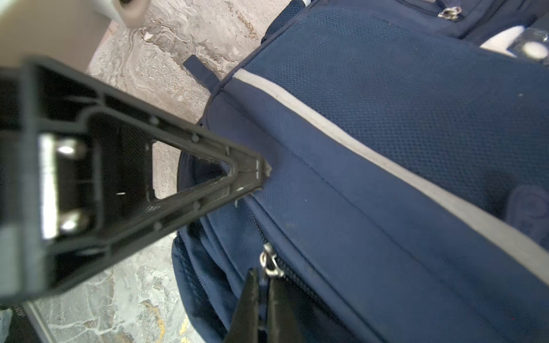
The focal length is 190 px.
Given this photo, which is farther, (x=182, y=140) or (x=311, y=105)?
(x=311, y=105)

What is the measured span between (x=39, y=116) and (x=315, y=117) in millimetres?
108

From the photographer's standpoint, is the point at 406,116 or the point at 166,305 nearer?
the point at 406,116

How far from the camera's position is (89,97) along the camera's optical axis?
0.062 meters

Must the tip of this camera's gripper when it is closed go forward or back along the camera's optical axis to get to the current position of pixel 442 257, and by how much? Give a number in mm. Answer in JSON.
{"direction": "back", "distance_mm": 22}

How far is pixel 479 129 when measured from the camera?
8.4 centimetres

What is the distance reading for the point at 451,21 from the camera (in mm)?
129

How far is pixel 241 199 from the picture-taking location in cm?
10.1

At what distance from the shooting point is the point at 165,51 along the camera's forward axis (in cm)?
35.1

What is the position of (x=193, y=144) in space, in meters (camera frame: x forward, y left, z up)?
(0.079, 0.028, 0.009)

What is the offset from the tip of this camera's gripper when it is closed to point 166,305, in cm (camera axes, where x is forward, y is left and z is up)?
(12.3, 10.6, -9.5)

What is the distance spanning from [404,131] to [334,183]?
4.1 cm

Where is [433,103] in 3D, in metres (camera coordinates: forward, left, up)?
(0.094, -0.085, 0.030)

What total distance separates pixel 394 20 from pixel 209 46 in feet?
0.948

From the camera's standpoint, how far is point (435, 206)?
0.250 feet

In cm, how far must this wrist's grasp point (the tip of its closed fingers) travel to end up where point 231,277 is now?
1.6

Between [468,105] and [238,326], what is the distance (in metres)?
0.131

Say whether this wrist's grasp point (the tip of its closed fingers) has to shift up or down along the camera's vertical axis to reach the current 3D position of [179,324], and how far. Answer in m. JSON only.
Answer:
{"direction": "down", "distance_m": 0.109}

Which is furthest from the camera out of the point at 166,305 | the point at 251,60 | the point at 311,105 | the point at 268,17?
the point at 268,17

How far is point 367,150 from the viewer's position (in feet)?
0.302

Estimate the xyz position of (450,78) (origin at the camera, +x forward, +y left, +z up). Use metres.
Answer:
(0.098, -0.096, 0.042)

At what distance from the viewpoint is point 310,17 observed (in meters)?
0.149

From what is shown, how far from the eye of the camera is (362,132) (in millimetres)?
97

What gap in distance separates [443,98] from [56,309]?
16.93 inches

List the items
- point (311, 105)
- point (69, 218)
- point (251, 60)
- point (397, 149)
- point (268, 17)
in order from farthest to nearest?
point (268, 17) > point (251, 60) > point (311, 105) > point (397, 149) > point (69, 218)

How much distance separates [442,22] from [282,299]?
186 millimetres
